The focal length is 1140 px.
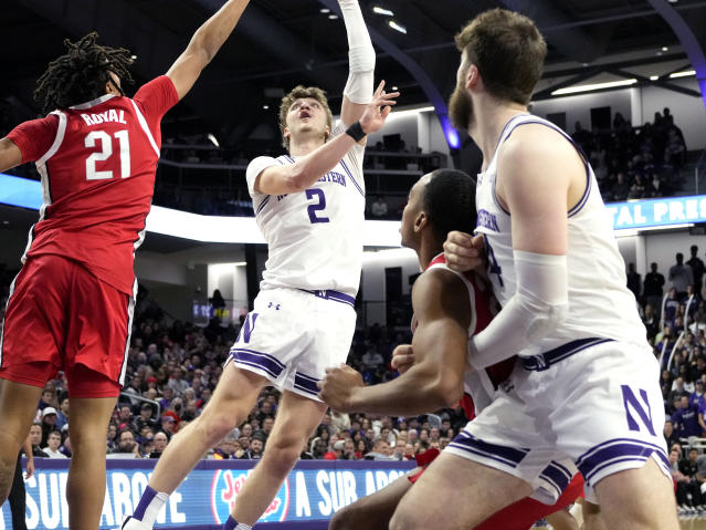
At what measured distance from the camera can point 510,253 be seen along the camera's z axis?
341 centimetres

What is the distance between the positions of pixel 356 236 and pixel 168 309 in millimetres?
34039

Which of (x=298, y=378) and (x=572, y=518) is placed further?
(x=572, y=518)

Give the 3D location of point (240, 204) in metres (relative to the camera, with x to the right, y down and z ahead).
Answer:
(-3.34, -1.80, 33.73)

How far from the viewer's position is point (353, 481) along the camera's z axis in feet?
52.2

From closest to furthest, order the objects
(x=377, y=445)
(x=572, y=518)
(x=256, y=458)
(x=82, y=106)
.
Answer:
(x=82, y=106)
(x=572, y=518)
(x=256, y=458)
(x=377, y=445)

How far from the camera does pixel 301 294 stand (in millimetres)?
5790

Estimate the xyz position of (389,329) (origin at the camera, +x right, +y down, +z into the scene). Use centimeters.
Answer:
(110, 195, 3493)

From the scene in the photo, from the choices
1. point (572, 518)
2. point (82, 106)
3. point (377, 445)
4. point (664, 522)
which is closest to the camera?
point (664, 522)

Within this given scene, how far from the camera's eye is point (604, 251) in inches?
136

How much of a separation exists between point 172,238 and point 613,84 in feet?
51.3

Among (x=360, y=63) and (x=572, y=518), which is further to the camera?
(x=572, y=518)

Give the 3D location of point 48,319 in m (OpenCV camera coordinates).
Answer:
(-1.20, 0.21, 4.44)

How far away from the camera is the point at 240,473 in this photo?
14.1 metres

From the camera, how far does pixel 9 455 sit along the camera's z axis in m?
4.28

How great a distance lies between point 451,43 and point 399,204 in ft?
19.2

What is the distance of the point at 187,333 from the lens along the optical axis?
103 feet

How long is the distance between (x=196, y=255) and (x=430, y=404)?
117 ft

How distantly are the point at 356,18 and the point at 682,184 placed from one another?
1141 inches

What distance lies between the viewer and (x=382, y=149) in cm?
3728

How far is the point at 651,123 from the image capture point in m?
36.7

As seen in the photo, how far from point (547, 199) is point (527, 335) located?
1.27ft

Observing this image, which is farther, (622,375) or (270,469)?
(270,469)
